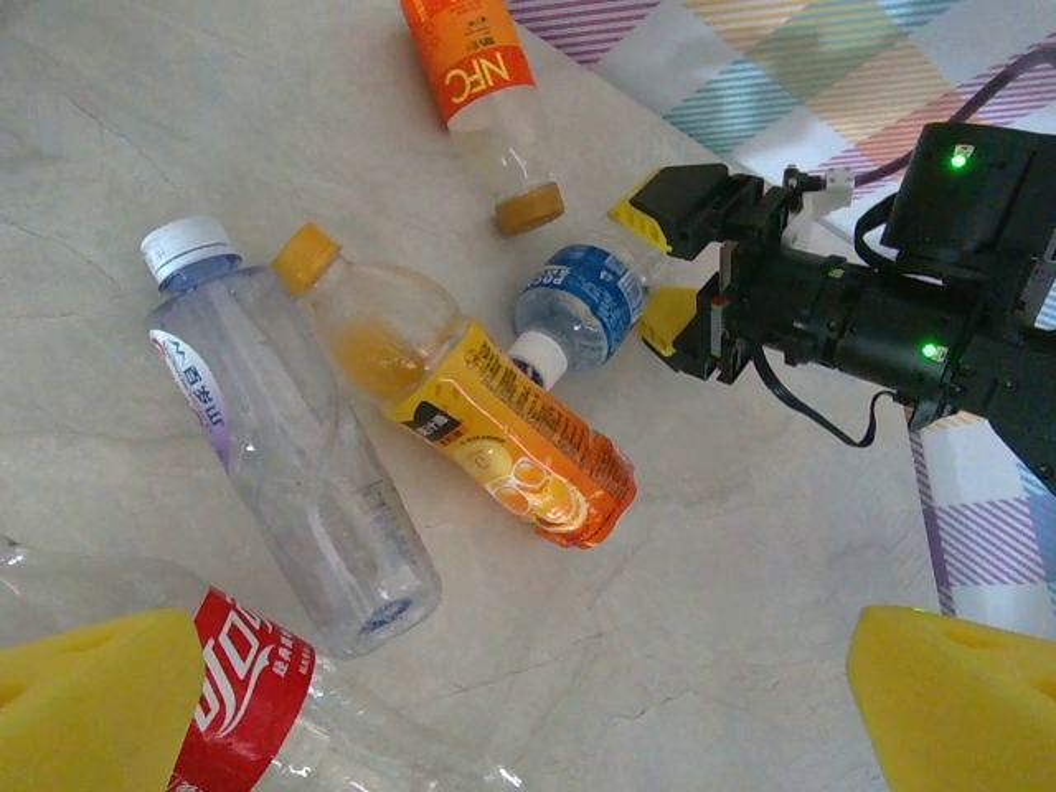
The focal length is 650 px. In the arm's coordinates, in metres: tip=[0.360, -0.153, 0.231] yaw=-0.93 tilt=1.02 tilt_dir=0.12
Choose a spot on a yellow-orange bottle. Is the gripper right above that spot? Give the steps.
Yellow-orange bottle: pixel (398, 334)
Spot straight below the gripper: (221, 650)
Offset right in the picture ≈ 0.057 m
Offset up in the picture ≈ 0.132 m
Picture right, in the arm's axes = (cos(yaw), sin(yaw)) = (cos(-0.93), sin(-0.93)) = (0.598, -0.802)
Picture up, in the arm's axes = (-sin(yaw), cos(yaw)) = (0.802, 0.598)
Move = offset right × picture right + offset up × picture up = 0.057 × (0.598, -0.802) + 0.132 × (0.802, 0.598) = (0.140, 0.033) m
Target = tip + move = (0.360, -0.153) + (0.140, 0.033) = (0.500, -0.120) m
Distance to move = √(0.140² + 0.033²) = 0.144 m
Lined up (within 0.02 m)? 0.144 ≥ 0.02, so no
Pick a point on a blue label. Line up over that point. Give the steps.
Blue label: pixel (588, 273)
Spot straight below the gripper: (221, 650)
Offset right in the picture ≈ 0.160 m
Offset up in the picture ≈ 0.194 m
Picture right, in the arm's axes = (cos(yaw), sin(yaw)) = (cos(-0.93), sin(-0.93)) = (0.598, -0.802)
Picture up, in the arm's axes = (-sin(yaw), cos(yaw)) = (0.802, 0.598)
Move = offset right × picture right + offset up × picture up = 0.160 × (0.598, -0.802) + 0.194 × (0.802, 0.598) = (0.251, -0.012) m
Target = tip + move = (0.360, -0.153) + (0.251, -0.012) = (0.611, -0.165) m
Distance to move = √(0.251² + (-0.012)²) = 0.251 m
Already lined up (within 0.02 m)? 0.251 ≥ 0.02, so no
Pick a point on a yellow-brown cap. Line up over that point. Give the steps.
Yellow-brown cap: pixel (309, 251)
Spot straight below the gripper: (221, 650)
Offset right in the picture ≈ 0.014 m
Offset up in the picture ≈ 0.159 m
Picture right, in the arm's axes = (cos(yaw), sin(yaw)) = (cos(-0.93), sin(-0.93)) = (0.598, -0.802)
Picture up, in the arm's axes = (-sin(yaw), cos(yaw)) = (0.802, 0.598)
Move = offset right × picture right + offset up × picture up = 0.014 × (0.598, -0.802) + 0.159 × (0.802, 0.598) = (0.136, 0.084) m
Target = tip + move = (0.360, -0.153) + (0.136, 0.084) = (0.496, -0.069) m
Distance to move = √(0.136² + 0.084²) = 0.160 m
Already lined up (within 0.02 m)? 0.160 ≥ 0.02, so no
